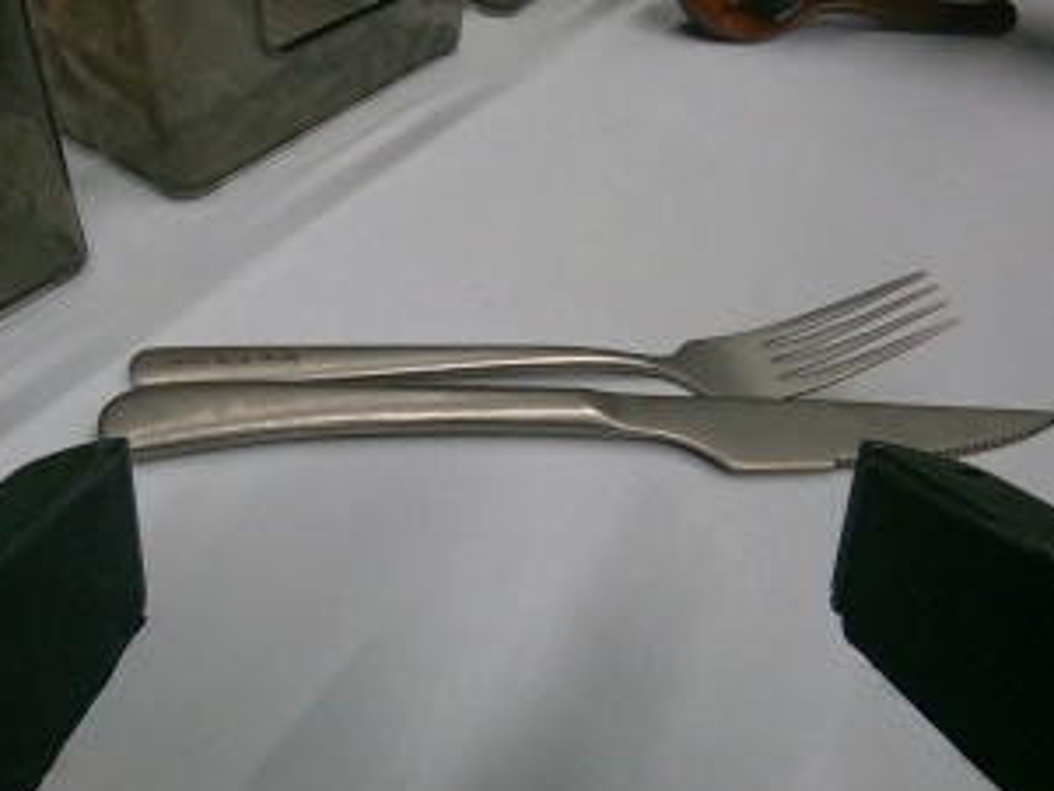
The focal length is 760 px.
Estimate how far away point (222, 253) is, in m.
0.210
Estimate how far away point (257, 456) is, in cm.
16.5
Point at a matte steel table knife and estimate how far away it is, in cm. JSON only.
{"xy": [761, 435], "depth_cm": 17.7}
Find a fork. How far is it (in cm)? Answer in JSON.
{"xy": [782, 358], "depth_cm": 20.1}
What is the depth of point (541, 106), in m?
0.282
